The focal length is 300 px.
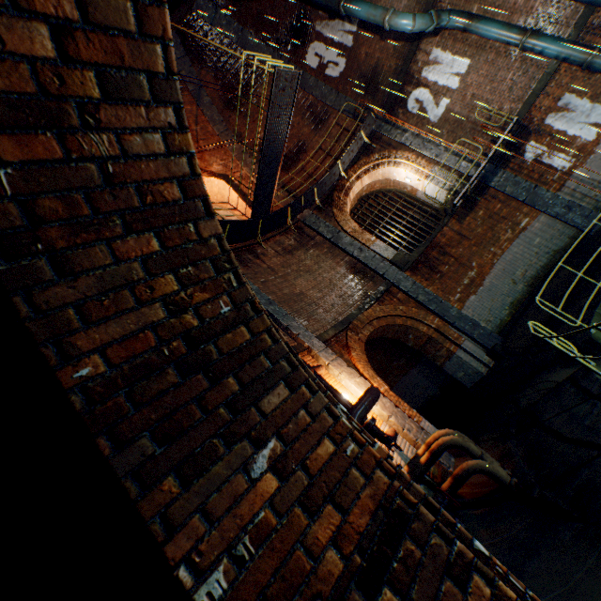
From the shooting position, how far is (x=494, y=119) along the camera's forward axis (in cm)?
1140

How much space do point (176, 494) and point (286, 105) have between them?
10.5 m

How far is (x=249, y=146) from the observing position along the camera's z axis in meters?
14.3

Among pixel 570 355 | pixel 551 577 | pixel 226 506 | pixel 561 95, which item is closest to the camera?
pixel 226 506

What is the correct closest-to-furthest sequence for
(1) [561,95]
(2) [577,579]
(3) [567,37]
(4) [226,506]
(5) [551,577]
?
(4) [226,506] → (2) [577,579] → (5) [551,577] → (3) [567,37] → (1) [561,95]

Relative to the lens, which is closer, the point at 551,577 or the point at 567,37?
the point at 551,577

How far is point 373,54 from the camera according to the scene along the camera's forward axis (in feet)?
42.8

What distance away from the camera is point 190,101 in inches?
515

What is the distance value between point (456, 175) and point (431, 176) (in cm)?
97

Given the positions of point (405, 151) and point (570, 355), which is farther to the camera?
point (405, 151)

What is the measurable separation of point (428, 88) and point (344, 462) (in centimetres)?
1533

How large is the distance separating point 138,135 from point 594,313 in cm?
991

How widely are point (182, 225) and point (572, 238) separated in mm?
14113

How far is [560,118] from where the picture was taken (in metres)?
10.3

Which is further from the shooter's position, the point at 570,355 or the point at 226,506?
the point at 570,355

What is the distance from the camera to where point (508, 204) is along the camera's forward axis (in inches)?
456

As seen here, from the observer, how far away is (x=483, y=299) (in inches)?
445

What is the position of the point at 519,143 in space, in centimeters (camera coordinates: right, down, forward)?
(815, -584, 1116)

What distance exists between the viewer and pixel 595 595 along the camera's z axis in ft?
9.07

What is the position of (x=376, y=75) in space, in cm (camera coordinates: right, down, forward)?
(334, -995, 1330)

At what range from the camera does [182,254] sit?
122 centimetres

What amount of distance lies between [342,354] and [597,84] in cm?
1176

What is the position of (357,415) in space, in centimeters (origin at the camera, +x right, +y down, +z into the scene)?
(74, 149, 390)
